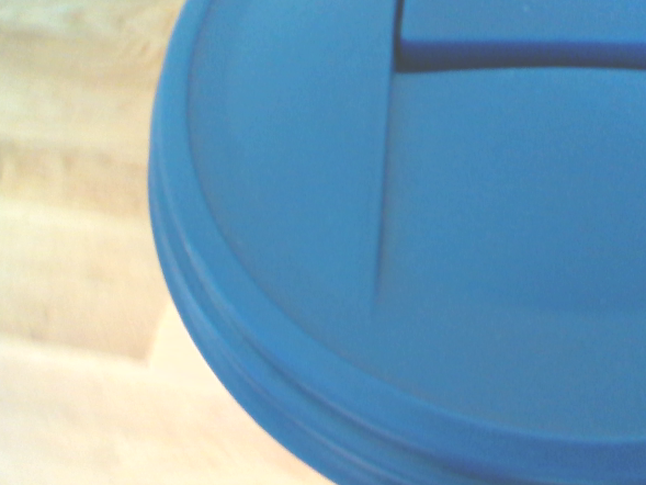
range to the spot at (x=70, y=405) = 45.0 centimeters.
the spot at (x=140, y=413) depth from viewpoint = 44.7 centimeters.
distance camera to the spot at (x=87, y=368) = 45.7 centimeters.
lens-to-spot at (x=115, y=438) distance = 44.3 centimeters.
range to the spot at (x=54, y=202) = 48.9 centimeters.
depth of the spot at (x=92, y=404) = 45.0 centimeters.
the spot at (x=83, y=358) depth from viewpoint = 45.8 centimeters.
